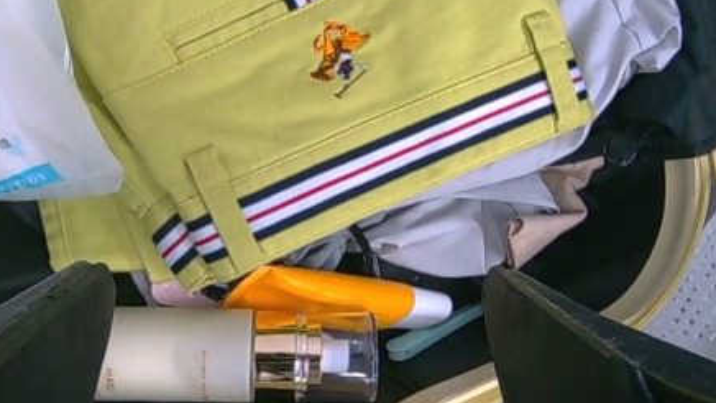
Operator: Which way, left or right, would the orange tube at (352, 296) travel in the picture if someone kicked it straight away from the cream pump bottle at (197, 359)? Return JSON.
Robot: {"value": "right"}
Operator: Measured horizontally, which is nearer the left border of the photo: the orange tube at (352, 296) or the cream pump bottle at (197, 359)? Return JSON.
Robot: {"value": "the cream pump bottle"}
